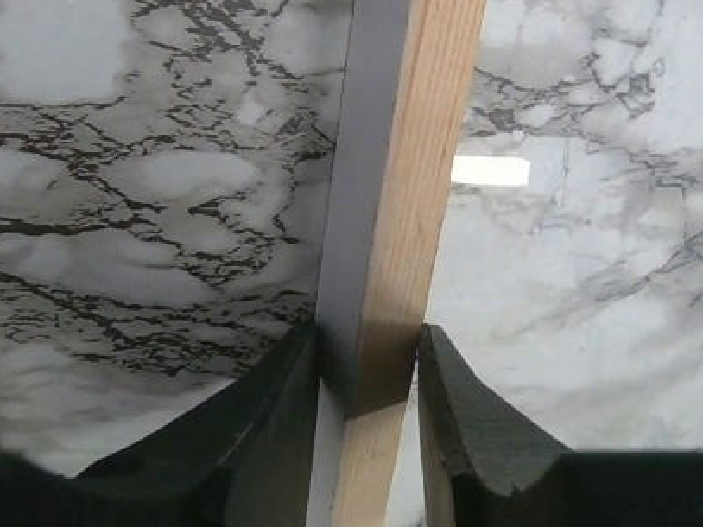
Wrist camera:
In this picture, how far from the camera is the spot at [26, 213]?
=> 4.6 in
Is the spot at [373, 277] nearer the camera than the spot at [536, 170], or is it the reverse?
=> the spot at [373, 277]
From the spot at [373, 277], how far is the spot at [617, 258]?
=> 3.8 in
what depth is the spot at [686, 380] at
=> 9.3 in
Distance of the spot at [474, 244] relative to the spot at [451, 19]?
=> 2.5 in
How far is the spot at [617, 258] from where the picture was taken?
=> 7.4 in
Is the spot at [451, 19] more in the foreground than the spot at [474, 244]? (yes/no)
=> yes
